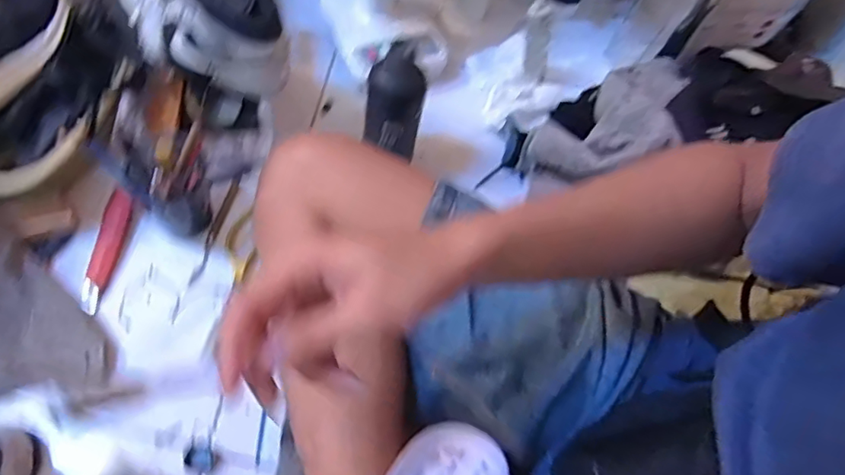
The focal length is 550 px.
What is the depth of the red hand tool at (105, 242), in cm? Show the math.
Edges: (126, 192), (88, 310)
True size across the line of sight ~ 14.5 cm
Apparent size = sqrt((126 - 88)**2 + (310 - 192)**2) = 124 px
Depth = focal length * true size / apparent size = 550 * 14.5 / 124 = 64.3 cm
